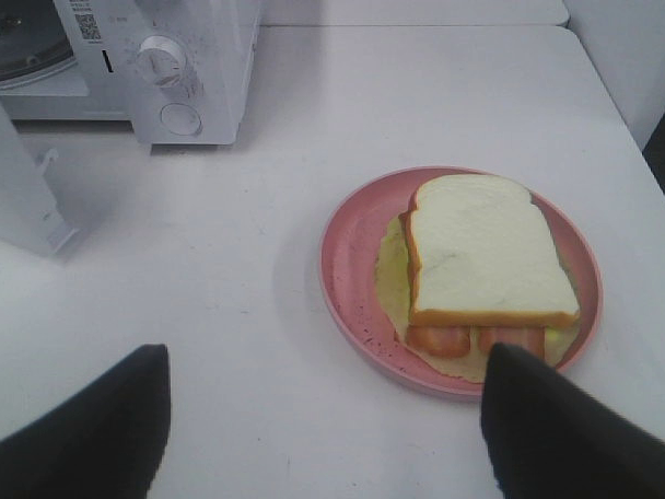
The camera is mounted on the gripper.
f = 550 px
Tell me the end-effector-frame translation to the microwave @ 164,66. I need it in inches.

left: 4.8 in, then up: 1.8 in, then forward: 14.1 in

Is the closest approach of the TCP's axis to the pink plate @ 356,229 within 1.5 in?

no

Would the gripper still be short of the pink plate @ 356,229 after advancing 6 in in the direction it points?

yes

